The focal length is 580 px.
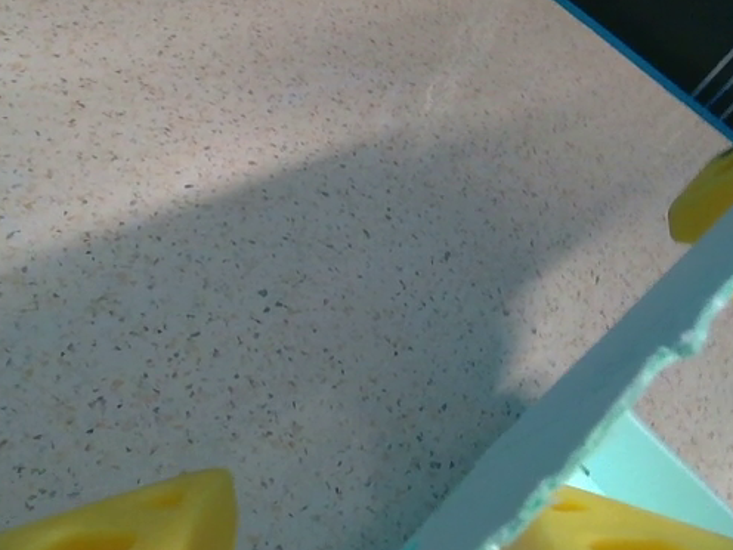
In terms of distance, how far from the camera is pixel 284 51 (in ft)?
1.254

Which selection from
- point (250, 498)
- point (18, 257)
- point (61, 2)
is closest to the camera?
point (250, 498)

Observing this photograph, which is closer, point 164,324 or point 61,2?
point 164,324

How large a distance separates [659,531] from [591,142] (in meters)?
0.428

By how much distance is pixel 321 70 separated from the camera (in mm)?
384

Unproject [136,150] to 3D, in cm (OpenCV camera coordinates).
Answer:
(-11.4, -6.2, 28.5)

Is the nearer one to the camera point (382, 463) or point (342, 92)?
point (382, 463)

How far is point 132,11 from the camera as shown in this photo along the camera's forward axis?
13.89 inches

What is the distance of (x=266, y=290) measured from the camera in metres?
0.261

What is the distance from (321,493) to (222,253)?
11.6 cm

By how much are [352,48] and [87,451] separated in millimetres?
325

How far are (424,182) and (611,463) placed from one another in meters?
0.187

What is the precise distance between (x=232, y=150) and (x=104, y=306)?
0.118m

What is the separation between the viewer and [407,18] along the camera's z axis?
473mm

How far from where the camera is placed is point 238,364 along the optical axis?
234 millimetres

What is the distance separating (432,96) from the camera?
41.1 centimetres

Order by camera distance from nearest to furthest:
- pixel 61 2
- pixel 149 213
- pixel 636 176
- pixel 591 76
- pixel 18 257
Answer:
pixel 18 257, pixel 149 213, pixel 61 2, pixel 636 176, pixel 591 76

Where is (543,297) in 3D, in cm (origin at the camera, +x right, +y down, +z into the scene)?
(9.9, 1.3, 32.3)

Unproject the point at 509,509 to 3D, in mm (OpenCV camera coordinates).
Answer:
(18, 29, 71)

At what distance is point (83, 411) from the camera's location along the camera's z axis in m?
0.202

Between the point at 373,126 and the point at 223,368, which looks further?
the point at 373,126

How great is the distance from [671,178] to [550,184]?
0.450 feet

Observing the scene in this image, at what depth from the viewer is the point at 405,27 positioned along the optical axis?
1.513ft
